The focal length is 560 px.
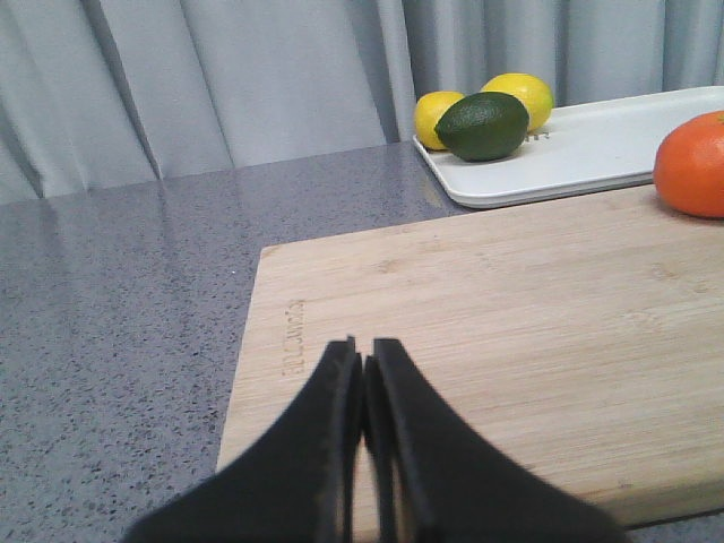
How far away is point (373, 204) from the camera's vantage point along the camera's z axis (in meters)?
0.47

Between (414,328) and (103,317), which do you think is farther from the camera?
(103,317)

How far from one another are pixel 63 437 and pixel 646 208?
0.34m

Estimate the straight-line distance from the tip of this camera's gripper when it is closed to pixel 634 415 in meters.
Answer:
0.12

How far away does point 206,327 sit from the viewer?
321 mm

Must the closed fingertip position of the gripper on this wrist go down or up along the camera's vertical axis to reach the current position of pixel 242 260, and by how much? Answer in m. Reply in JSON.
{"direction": "up", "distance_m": 0.024}

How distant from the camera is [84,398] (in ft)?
0.90

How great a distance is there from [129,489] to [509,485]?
198 millimetres

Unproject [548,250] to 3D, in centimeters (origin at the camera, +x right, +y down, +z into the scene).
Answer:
(10.4, 0.1, 31.4)

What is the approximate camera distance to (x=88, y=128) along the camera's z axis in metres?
0.62

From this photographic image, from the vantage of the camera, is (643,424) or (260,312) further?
(260,312)

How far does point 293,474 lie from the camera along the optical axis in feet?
0.21

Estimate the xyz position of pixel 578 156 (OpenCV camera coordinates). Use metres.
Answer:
(0.195, -0.083, 0.508)

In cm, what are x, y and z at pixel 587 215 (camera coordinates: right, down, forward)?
(14.1, -2.1, 35.2)

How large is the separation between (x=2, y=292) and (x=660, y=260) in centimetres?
44.0

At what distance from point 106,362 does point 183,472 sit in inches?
4.38

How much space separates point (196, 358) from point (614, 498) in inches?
8.12

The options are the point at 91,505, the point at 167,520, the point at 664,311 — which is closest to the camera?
the point at 167,520

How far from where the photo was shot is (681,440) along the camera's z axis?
17.7 cm

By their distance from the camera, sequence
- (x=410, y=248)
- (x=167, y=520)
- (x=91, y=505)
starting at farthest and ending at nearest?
(x=410, y=248) → (x=91, y=505) → (x=167, y=520)

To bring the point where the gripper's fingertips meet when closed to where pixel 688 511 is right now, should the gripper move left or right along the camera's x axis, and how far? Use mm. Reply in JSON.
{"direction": "right", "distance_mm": 97}

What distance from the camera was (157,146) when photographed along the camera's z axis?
2.082 ft

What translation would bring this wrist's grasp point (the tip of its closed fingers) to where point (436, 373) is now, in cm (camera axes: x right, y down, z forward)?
(3.0, 1.7, 10.8)

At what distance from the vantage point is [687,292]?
25.6 centimetres

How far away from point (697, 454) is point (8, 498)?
250 millimetres

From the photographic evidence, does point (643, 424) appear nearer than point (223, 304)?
Yes

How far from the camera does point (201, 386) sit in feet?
0.88
